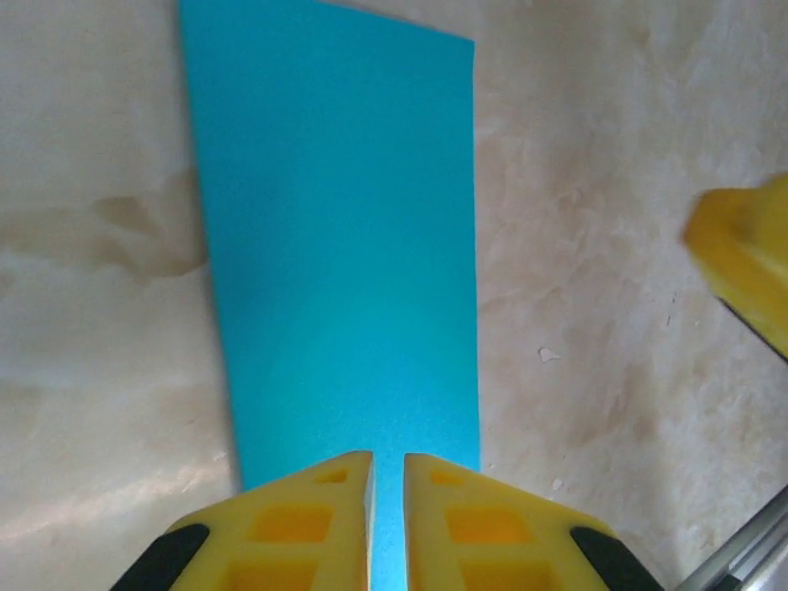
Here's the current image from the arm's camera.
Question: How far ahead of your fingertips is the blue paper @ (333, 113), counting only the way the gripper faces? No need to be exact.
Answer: It's 8 cm.

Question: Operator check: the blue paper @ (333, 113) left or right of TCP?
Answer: My answer: left.

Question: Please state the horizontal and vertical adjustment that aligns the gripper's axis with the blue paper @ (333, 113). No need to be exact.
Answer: You'd move 2 cm to the left and 6 cm up.

